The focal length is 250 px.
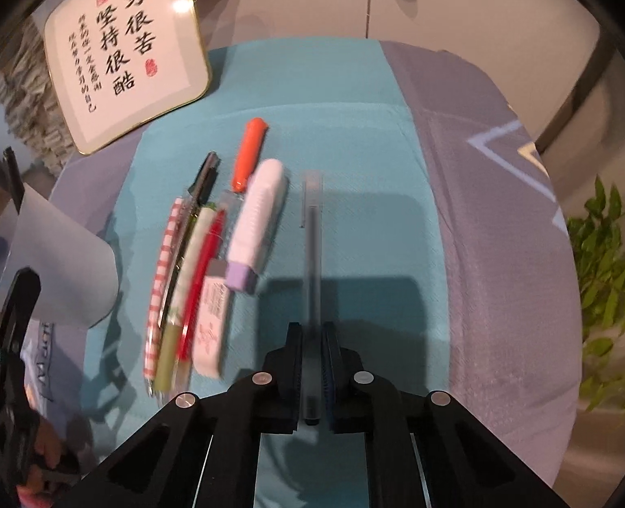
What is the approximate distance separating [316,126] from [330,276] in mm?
116

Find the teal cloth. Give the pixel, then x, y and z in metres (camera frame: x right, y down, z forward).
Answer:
[353, 141], at (0.030, -0.081, 0.166)

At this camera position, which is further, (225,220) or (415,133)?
(415,133)

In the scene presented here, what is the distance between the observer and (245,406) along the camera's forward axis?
0.062 meters

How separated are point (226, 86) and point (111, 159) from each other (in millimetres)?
141

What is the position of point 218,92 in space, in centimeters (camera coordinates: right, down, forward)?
(-9.3, -16.3, 20.1)

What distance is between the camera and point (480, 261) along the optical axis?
0.433ft

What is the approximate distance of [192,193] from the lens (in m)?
0.152

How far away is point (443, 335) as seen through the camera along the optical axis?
0.119 meters

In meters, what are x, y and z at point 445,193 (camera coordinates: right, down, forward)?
(0.090, -0.042, 0.149)

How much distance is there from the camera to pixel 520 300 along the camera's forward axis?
12.1 centimetres

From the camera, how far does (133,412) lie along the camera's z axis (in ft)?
0.349

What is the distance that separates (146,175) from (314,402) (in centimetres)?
20.7

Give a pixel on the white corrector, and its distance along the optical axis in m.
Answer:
[256, 219], 0.122 m

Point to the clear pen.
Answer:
(312, 247)

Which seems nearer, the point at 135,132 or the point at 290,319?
the point at 290,319

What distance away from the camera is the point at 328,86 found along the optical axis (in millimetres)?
193

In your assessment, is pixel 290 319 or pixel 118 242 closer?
pixel 290 319

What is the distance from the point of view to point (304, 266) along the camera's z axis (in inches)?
5.38

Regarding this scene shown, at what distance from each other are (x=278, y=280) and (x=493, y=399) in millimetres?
149
